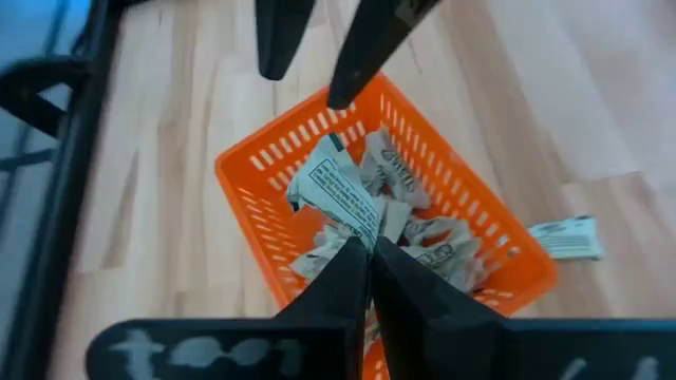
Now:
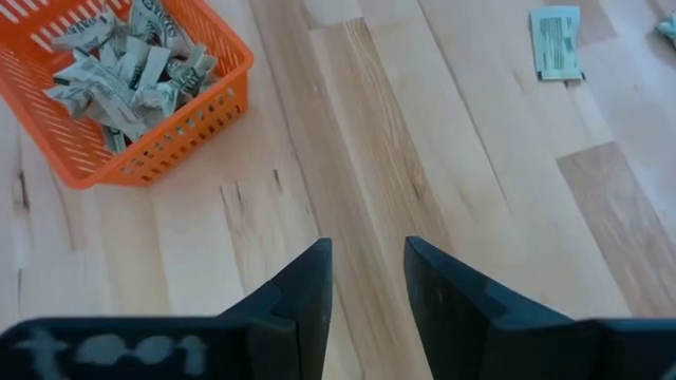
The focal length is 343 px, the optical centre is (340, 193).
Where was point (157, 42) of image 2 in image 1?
[389, 192]
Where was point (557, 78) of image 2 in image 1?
out of view
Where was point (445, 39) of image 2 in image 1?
out of view
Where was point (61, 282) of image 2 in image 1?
out of view
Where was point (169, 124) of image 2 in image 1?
hidden
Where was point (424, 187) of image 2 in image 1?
out of view
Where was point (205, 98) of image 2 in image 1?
hidden
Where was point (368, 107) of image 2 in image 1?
[660, 303]
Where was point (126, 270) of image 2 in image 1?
out of view
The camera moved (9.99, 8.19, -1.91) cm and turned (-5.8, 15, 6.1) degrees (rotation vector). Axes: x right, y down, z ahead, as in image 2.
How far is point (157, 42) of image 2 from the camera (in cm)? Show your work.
Same point in image 1: (389, 192)
Lens distortion: small
With the camera's turn undone = (389, 192) rotated by (5.8, -15, -6.1) degrees = (297, 157)
Shift in x = 297 - 157 = 140 px
Pixels from centre = 297 - 340 = -43 px
Depth = (focal length * move right - pixels from centre * move ahead) / shift = (343 * 9.99 - (-43) * (-1.91)) / 140 = (3426.57 - 82.13) / 140 = 3344.44 / 140 = 23.9 cm
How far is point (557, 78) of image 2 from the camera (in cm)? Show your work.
Same point in image 1: out of view, so can't triangulate
Depth by eye ~ 24.3 cm
